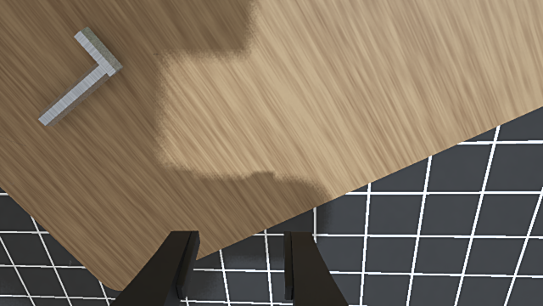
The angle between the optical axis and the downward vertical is 28°.
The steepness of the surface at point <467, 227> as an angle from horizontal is 0°.
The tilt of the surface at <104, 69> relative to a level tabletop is 1°.
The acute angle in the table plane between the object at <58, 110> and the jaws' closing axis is 36°.
